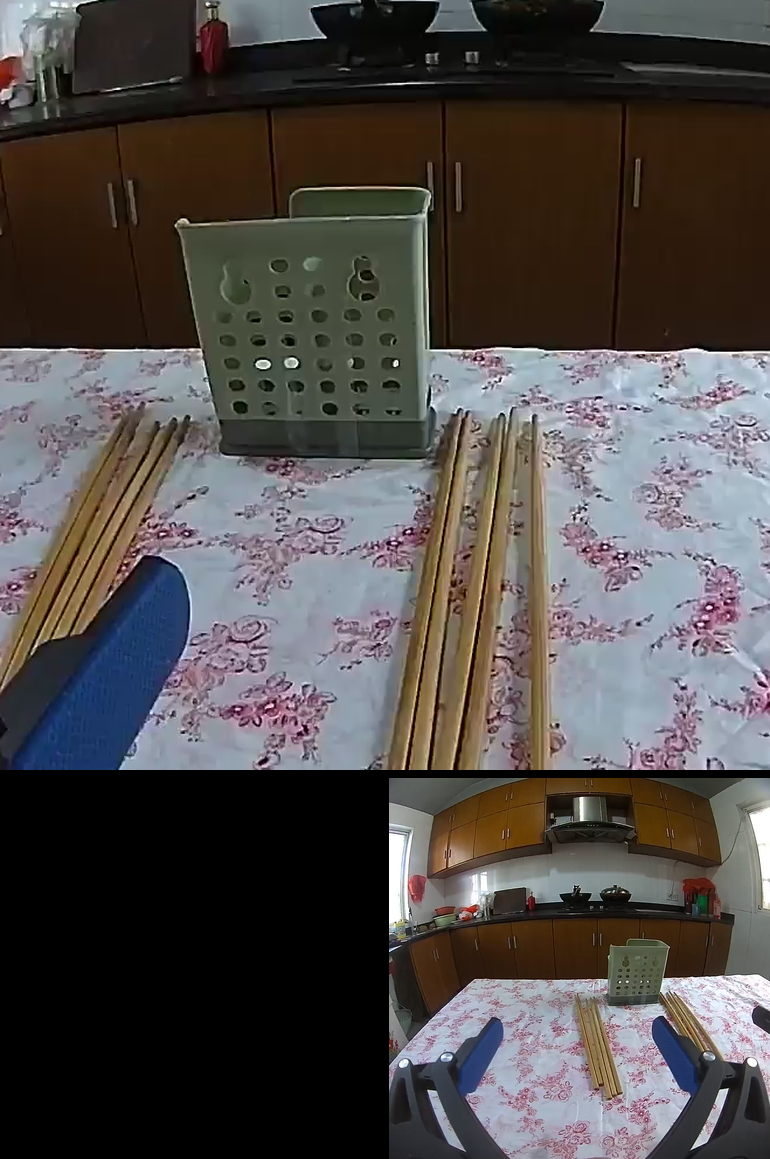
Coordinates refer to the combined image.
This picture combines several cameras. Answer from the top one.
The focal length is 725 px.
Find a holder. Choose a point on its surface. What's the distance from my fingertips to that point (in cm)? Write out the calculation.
Where the fingertips would meet: pixel (495, 552), depth ≈ 12.9 cm
Holder: pixel (312, 334), depth ≈ 37.7 cm
Forward = object depth - fingertip depth = 37.7 - 12.9 = 24.8 cm
Right of the fingertips ≈ -9.6 cm
Down from the fingertips ≈ -4.6 cm
Straight-line distance = sqrt(forward^2 + right^2 + down^2) = sqrt(24.8^2 + (-9.6)^2 + (-4.6)^2) = 27.0 cm
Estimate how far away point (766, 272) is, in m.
1.566
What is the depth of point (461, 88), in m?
1.412
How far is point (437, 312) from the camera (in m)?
1.614
